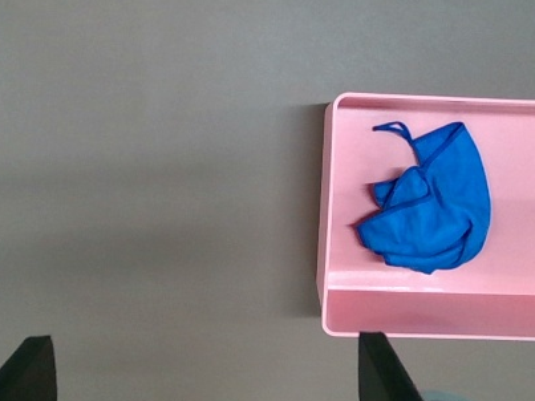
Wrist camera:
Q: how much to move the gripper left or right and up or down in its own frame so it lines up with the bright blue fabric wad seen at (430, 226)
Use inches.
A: In the gripper's frame, pointing the fingers straight at the bright blue fabric wad seen at (430, 226) calls for a shift of 8.7 inches to the right and 2.4 inches down.
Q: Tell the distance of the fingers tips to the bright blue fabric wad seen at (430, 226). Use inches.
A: The gap between the jaw tips and the bright blue fabric wad seen at (430, 226) is about 17.7 inches.
